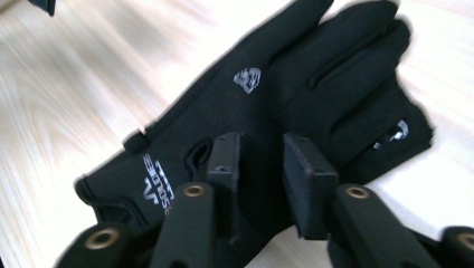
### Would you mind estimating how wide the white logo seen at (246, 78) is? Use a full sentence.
In reality, the white logo seen at (246, 78) is 1.3 cm wide.

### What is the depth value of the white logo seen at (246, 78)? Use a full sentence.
Measured from the camera, the white logo seen at (246, 78) is 12.7 cm away.

